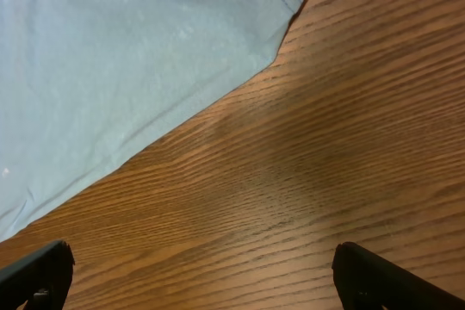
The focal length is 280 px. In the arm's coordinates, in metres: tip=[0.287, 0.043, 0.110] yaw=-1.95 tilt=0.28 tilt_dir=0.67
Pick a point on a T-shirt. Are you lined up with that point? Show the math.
T-shirt: pixel (68, 78)
Where the gripper would land: (242, 155)
Offset right in the picture: about -0.143 m
Offset up in the picture: about 0.054 m
Picture right, in the arm's axes = (cos(yaw), sin(yaw)) = (cos(-1.95), sin(-1.95)) = (-0.370, -0.929)
Picture up, in the arm's axes = (-sin(yaw), cos(yaw)) = (0.929, -0.370)
Move = offset right * picture right + offset up * picture up = -0.143 * (-0.370, -0.929) + 0.054 * (0.929, -0.370) = (0.103, 0.113) m
Target = tip + move = (0.287, 0.043) + (0.103, 0.113) = (0.390, 0.156) m
Length of the move = sqrt(0.103^2 + 0.113^2) = 0.153 m
Lined up (within 0.02 m)? 0.153 >= 0.02, so no
